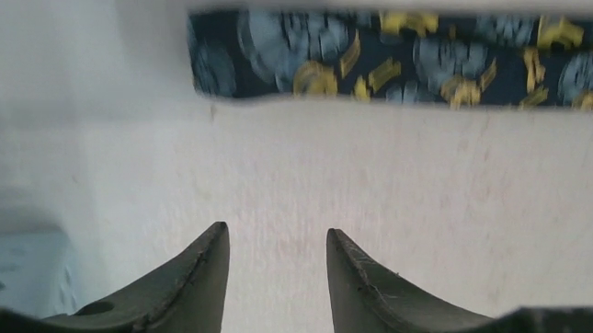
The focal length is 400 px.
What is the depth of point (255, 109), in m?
0.20
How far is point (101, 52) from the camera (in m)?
0.17
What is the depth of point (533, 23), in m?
0.22
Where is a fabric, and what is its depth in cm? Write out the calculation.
Pixel: (519, 61)
Endpoints: (426, 102), (429, 13)
Size in pixels = sqrt((429 - 426)^2 + (102 - 13)^2) = 89 px
Actual size ≈ 4.6 cm
Distance from the camera = focal length * actual size / size in pixels = 400 * 4.6 / 89 = 20.7 cm
